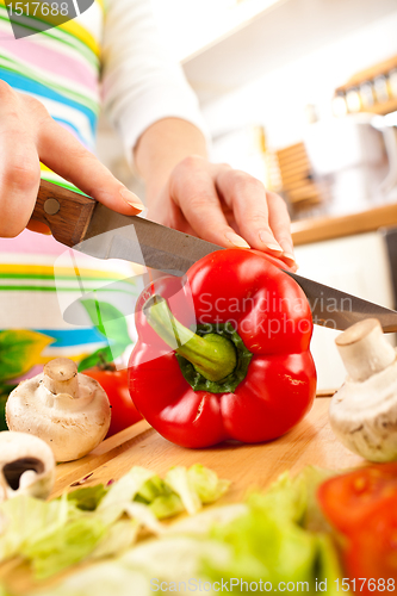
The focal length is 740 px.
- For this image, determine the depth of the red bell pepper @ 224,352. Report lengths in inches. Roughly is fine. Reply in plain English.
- Maybe 13 inches.
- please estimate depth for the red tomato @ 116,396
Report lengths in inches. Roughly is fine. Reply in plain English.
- About 16 inches.
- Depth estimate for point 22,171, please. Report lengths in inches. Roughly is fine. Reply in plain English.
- About 14 inches from the camera.
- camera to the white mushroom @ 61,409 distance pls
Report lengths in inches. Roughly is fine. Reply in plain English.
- Maybe 14 inches.
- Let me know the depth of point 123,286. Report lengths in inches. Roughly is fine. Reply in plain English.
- Depth: 15 inches.
